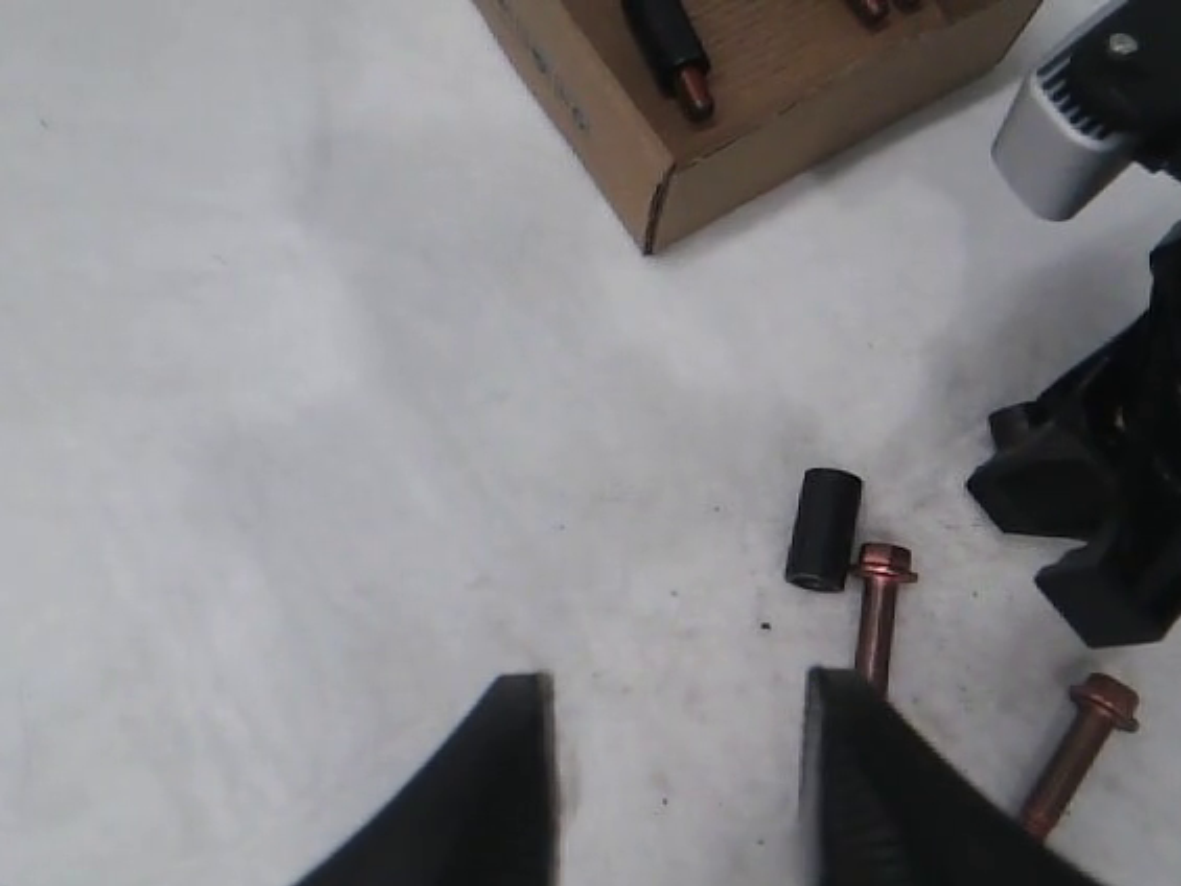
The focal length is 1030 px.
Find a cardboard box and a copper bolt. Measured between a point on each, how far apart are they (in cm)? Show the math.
Cardboard box: pixel (619, 126), depth ~ 29.4 cm
Copper bolt: pixel (1108, 705), depth ~ 29.3 cm
Offset in the image plane ~ 21.4 cm
Depth offset = 29.4 - 29.3 = 0.1 cm
Total distance = sqrt(offset in the image plane**2 + depth offset**2) = sqrt(21.4**2 + 0.1**2) = 21.4 cm
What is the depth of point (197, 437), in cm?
29.2
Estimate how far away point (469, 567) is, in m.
0.293
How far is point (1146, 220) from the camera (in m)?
0.348
